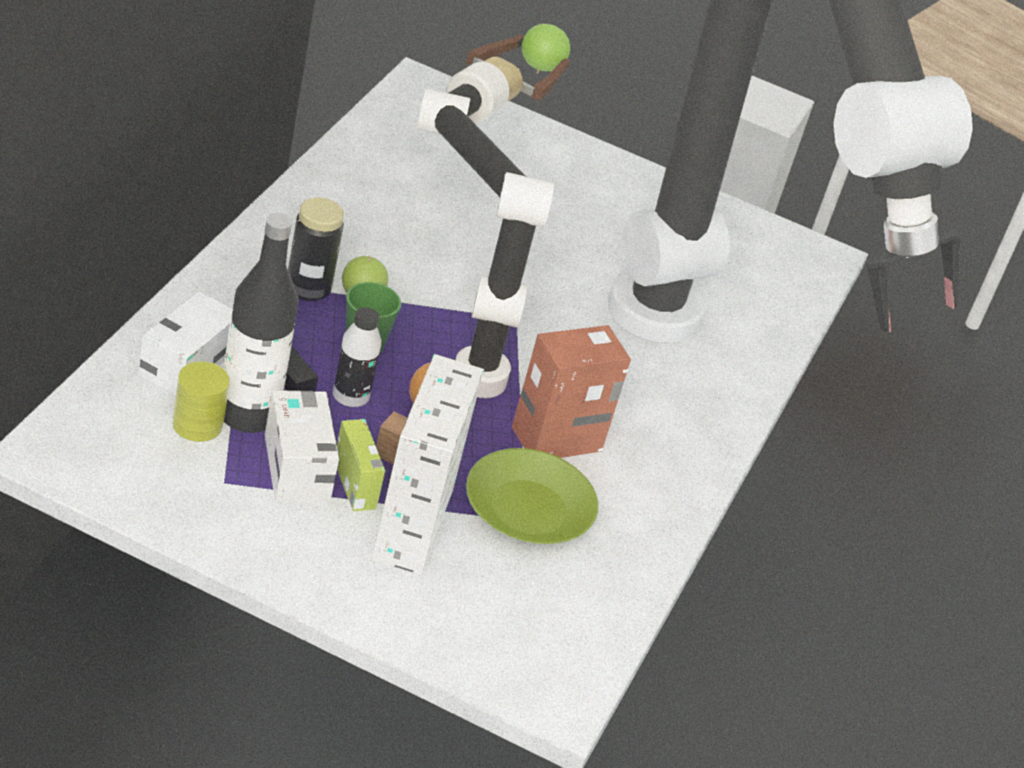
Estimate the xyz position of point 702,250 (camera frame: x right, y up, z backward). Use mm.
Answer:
(256, 179, -2779)

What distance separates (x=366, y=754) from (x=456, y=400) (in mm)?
893

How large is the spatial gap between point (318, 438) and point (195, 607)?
849 millimetres

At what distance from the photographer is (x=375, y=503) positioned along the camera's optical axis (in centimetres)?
248.5

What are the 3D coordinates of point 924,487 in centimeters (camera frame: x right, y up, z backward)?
(75.4, -18.9, -378.5)

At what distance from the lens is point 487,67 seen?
2791mm

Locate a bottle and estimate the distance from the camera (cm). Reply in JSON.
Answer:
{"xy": [358, 359], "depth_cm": 257.3}

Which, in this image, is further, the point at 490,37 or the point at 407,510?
the point at 490,37

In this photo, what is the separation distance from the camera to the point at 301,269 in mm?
2725

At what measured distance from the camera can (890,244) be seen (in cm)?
231.1

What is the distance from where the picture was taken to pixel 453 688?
2.308m

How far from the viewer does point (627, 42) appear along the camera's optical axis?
15.611 feet

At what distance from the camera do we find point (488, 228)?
9.739 ft

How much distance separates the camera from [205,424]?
250.3 cm

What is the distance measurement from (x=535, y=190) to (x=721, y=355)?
0.482m

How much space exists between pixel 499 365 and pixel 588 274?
1.014ft

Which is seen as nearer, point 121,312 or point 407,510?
point 407,510

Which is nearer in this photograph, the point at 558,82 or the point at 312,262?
the point at 312,262
